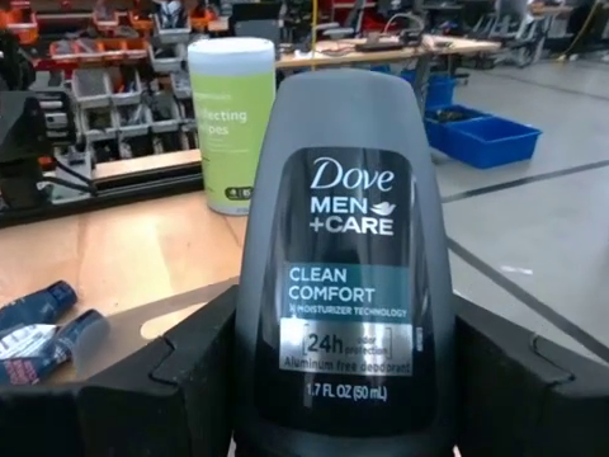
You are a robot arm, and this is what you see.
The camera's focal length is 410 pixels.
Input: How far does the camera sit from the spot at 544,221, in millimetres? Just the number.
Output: 2219
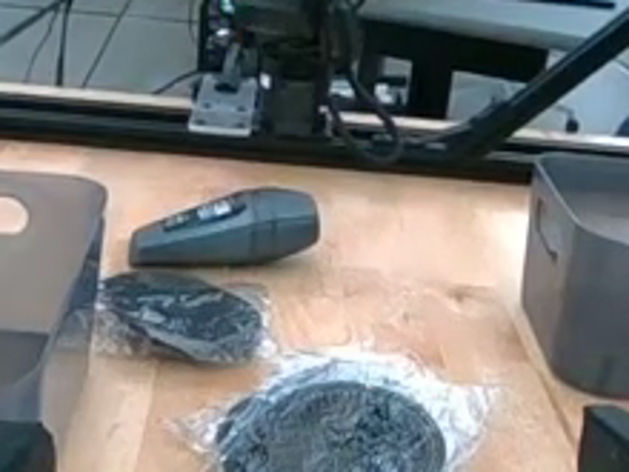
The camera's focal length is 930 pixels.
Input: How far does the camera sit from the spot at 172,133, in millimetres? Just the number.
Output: 768
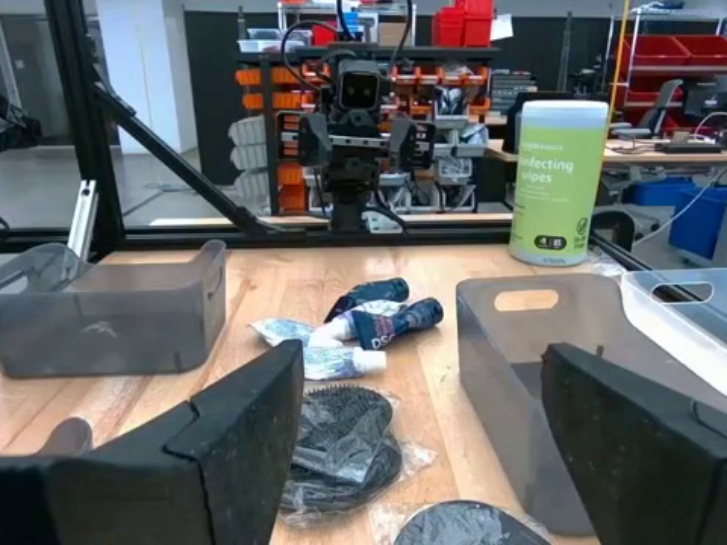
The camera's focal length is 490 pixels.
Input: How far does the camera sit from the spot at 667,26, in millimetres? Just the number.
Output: 4158
